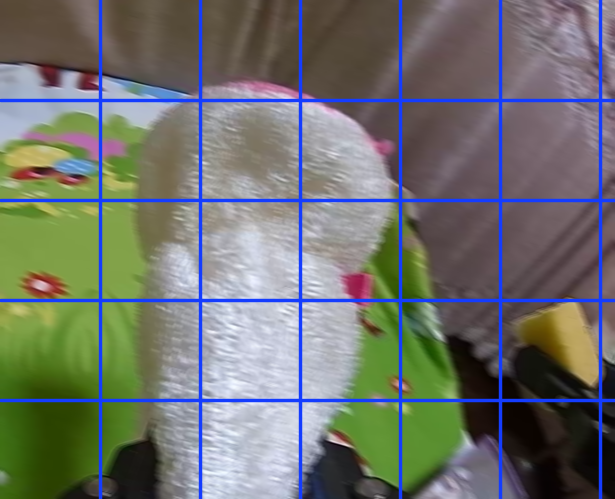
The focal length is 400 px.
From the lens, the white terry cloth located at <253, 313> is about 8.7 centimetres away.
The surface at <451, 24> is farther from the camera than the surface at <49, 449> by 39.8 centimetres.
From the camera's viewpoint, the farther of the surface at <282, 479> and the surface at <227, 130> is the surface at <227, 130>.
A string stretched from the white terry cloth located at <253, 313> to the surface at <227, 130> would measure 4.6 centimetres.
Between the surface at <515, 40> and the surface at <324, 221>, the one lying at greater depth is the surface at <515, 40>.
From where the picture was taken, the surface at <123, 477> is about 6.8 centimetres away.
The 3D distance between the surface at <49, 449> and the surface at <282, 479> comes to 22.2 centimetres.
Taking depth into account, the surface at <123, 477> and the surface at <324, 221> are 7.7 centimetres apart.
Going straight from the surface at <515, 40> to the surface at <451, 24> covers 13.6 centimetres.
